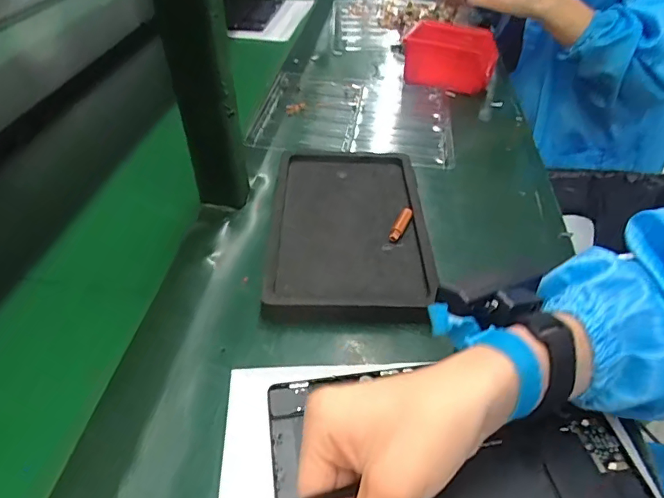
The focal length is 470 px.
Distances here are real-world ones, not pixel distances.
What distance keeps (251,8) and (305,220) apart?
0.849 metres

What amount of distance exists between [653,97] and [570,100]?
11.4 centimetres

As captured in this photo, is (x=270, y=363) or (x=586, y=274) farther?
(x=270, y=363)

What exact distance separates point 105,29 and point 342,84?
141.1 cm

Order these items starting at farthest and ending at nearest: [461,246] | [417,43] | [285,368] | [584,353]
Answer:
1. [417,43]
2. [461,246]
3. [285,368]
4. [584,353]

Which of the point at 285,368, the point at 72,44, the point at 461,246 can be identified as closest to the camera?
the point at 285,368

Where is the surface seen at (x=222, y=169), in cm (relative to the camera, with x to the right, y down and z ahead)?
(-11.0, -7.9, 46.8)

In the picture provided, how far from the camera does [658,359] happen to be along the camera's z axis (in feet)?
0.951

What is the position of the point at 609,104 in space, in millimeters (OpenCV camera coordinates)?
(450, -235, 774)

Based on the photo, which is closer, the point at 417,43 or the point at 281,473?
the point at 281,473

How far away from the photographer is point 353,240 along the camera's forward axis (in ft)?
1.551

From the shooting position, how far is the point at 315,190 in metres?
0.527

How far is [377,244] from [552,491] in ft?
0.822

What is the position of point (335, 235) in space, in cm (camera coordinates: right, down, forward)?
(0.3, -1.3, 47.3)

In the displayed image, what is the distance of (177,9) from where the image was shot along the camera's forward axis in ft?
1.236

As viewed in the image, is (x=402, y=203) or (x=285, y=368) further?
(x=402, y=203)

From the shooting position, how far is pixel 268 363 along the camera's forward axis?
0.380m

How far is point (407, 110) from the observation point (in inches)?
27.43

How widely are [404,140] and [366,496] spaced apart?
1.633 feet

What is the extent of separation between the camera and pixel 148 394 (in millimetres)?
348

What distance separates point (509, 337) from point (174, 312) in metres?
0.275

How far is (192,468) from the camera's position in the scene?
31.5 centimetres

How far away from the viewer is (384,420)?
24.6cm
